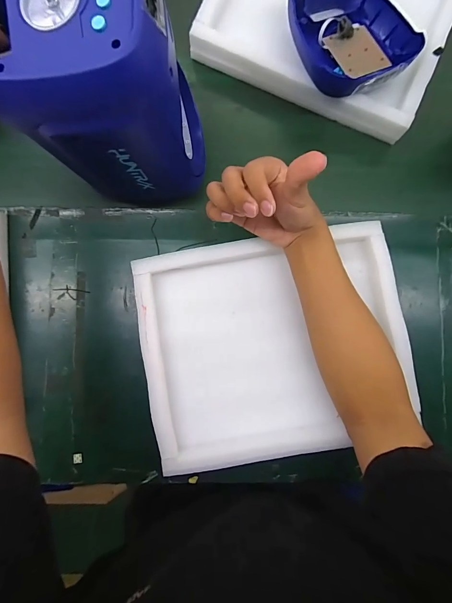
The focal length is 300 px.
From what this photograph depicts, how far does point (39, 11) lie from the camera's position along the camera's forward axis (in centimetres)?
24.6

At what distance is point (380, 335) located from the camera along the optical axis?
0.373m

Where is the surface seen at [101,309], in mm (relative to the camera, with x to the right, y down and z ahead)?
(-187, 13, 453)

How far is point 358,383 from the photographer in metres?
0.362

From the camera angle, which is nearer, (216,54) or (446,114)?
(216,54)

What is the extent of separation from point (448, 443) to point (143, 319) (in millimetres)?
479

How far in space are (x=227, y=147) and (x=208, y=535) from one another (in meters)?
0.601

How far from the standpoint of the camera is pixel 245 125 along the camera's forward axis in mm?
555

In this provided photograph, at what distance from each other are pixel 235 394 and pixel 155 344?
0.436ft

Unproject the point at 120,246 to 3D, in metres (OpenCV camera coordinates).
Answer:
(-0.159, -0.083, 0.456)

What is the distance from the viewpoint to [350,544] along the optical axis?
282 mm

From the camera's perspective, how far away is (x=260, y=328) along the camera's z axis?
0.434 metres

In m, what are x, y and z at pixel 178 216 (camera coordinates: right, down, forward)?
(-0.073, -0.131, 0.466)

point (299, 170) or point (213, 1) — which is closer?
point (299, 170)

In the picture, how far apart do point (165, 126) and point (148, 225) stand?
0.541 feet

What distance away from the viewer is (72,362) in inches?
17.50

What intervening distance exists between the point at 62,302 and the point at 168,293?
167 millimetres

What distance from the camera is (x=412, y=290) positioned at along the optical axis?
0.462 meters

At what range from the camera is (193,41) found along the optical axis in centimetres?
45.3

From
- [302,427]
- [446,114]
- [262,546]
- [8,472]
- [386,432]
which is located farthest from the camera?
[446,114]

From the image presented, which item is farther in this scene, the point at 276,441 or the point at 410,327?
the point at 410,327

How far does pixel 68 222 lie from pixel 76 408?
10.83 inches

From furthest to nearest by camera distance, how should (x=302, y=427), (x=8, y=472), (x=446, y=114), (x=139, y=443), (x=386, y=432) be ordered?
(x=446, y=114)
(x=139, y=443)
(x=302, y=427)
(x=386, y=432)
(x=8, y=472)
